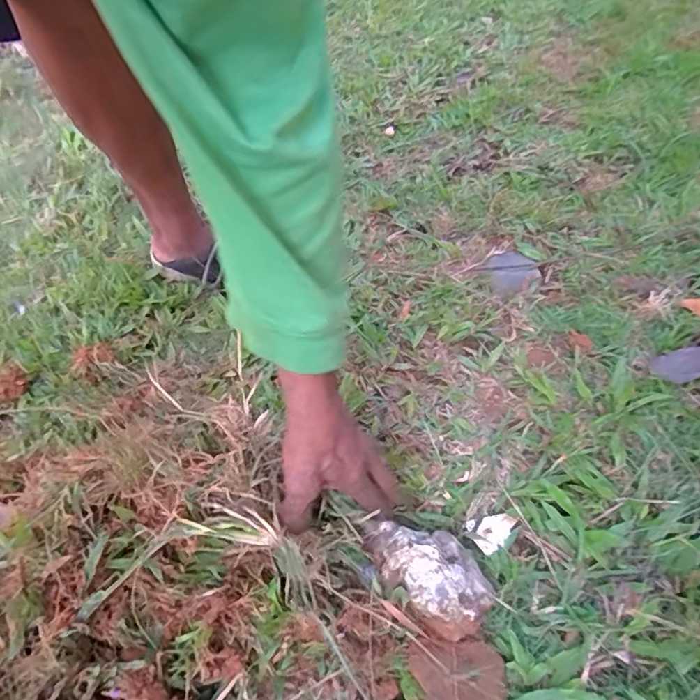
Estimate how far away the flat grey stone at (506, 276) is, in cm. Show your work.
Edge pixels: (480, 272), (540, 272)
Physical size ≈ 7.9 cm
Size in the image = 540 - 480 = 60 px
Focal length ≈ 510 px
Depth = focal length × physical size / size in the image = 510 × 7.9 / 60 = 67.2 cm
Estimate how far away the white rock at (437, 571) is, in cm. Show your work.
Edge pixels: (382, 521), (480, 618)
Physical size ≈ 12.0 cm
Size in the image = √((480 - 382)² + (618 - 521)²) = 138 px
Depth = focal length × physical size / size in the image = 510 × 12.0 / 138 = 44.3 cm
